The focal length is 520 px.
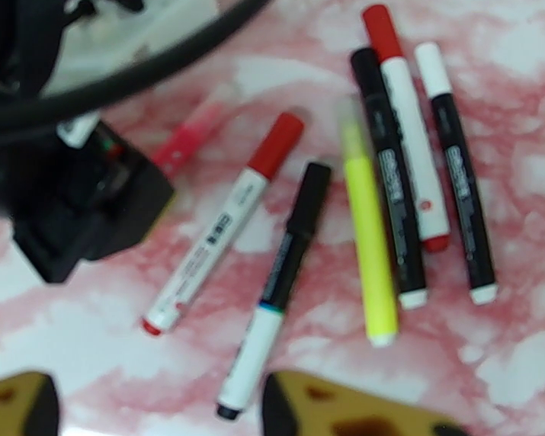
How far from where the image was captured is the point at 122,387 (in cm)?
28.2

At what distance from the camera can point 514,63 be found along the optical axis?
10.59 inches

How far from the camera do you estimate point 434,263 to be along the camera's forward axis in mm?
261

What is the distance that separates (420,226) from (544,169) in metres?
0.086

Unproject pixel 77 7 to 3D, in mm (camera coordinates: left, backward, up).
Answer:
(78, -184, 86)

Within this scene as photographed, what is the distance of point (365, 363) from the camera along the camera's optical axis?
0.259 meters

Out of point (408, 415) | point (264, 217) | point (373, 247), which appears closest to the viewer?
point (408, 415)

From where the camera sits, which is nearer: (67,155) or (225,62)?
(67,155)

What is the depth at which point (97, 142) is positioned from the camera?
200 millimetres

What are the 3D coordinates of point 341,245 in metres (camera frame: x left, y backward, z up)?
(-0.038, -0.274, -0.015)

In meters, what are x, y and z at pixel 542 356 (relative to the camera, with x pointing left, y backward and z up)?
(-0.153, -0.239, -0.080)

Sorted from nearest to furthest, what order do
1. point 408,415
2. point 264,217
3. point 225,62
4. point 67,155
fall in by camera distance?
1. point 408,415
2. point 67,155
3. point 264,217
4. point 225,62

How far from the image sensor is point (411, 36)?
0.285m

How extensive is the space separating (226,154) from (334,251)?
85mm

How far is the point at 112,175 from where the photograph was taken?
198 millimetres

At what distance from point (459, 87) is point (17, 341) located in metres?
0.318

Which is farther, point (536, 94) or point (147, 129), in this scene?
point (147, 129)

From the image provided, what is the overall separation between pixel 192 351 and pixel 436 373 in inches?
5.36

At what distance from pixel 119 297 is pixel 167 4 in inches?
6.85

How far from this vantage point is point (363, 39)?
291 mm

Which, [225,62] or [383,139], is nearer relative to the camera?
[383,139]

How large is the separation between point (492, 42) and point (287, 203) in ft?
0.526

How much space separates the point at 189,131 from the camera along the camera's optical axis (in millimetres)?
301
